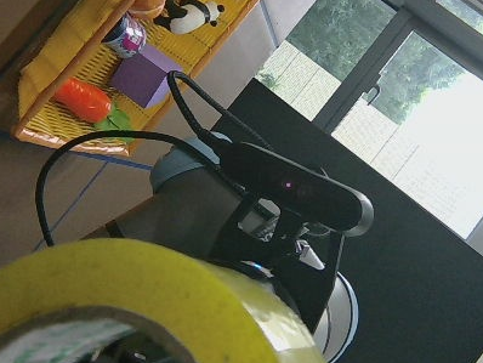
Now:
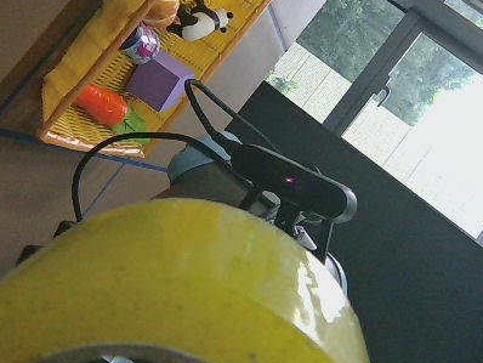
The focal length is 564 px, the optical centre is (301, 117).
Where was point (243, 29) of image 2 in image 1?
[234, 23]
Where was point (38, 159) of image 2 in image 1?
[13, 159]
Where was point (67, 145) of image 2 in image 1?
[45, 143]
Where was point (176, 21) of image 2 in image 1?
[164, 13]
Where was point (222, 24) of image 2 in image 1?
[213, 18]
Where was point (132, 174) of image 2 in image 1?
[116, 172]
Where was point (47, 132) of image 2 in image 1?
[24, 129]
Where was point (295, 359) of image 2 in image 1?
moved
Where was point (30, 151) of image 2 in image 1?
[5, 149]
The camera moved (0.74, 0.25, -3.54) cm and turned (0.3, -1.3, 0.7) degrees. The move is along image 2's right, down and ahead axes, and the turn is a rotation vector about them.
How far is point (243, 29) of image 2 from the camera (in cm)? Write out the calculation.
Match in image 1: (234, 23)
Lens distortion: small
With the camera's turn undone = (234, 23) rotated by (-0.3, 1.3, -0.7) degrees = (246, 27)
Shift in x = 246 - 243 = 3 px, too small to triangulate
Depth by eye: about 88.9 cm
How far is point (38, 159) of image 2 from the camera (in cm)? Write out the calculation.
Match in image 1: (13, 159)
Lens distortion: small
With the camera's turn undone = (13, 159) rotated by (-0.3, 1.3, -0.7) degrees = (29, 165)
Shift in x = 29 - 38 = -9 px, too small to triangulate
Depth by eye: about 75.5 cm
